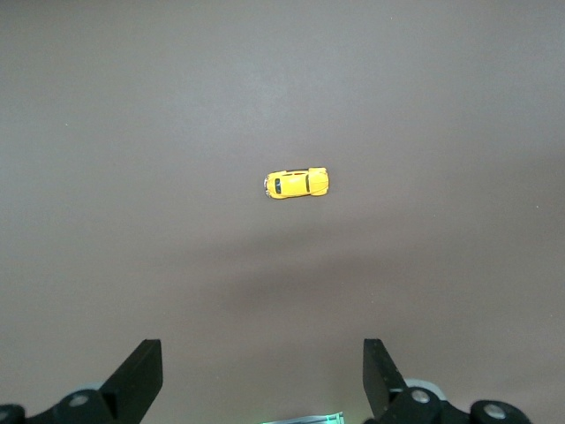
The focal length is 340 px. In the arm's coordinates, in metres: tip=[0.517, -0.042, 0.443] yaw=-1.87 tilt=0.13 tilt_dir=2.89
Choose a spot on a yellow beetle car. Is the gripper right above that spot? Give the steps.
Yellow beetle car: pixel (293, 183)
Spot straight below the gripper: (277, 198)
Gap right in the image ≈ 0.027 m
Gap up in the image ≈ 0.027 m
Image right, in the arm's axes = (cos(yaw), sin(yaw)) = (cos(-1.87), sin(-1.87)) = (-0.295, -0.956)
Image up, in the arm's axes = (-sin(yaw), cos(yaw)) = (0.956, -0.295)
Move = gap right * image right + gap up * image up = 0.027 * (-0.295, -0.956) + 0.027 * (0.956, -0.295) = (0.018, -0.034) m
New position = tip + move = (0.517, -0.042) + (0.018, -0.034) = (0.535, -0.076) m
Length of the move = sqrt(0.018^2 + (-0.034)^2) = 0.038 m
Lined up (within 0.02 m)? 0.038 >= 0.02, so no
